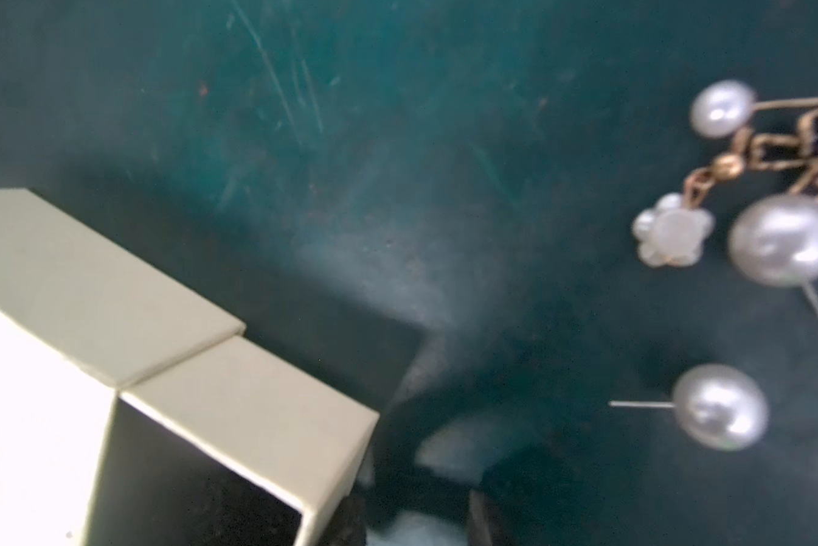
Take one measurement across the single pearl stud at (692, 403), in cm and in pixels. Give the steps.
Physical span ≈ 1.2 cm
Edge pixels: (682, 428), (709, 364)
Apparent span = √((709 - 682)² + (428 - 364)²) = 69 px
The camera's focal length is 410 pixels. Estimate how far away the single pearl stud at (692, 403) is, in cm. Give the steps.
Distance = focal length · physical span / apparent span = 410 · 1.2 / 69 = 7.1 cm
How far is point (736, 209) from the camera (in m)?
0.072
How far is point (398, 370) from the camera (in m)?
0.097
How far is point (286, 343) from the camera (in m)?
0.104
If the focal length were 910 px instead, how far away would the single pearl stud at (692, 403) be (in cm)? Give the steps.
Distance = focal length · physical span / apparent span = 910 · 1.2 / 69 = 15.8 cm
